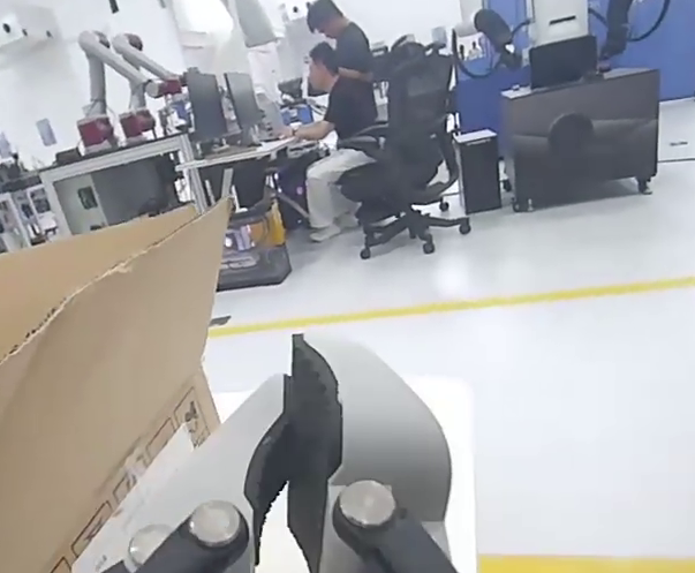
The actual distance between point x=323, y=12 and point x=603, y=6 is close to 1.5m.
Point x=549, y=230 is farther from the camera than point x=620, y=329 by 1.1m.
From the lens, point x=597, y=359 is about 1.7m away.
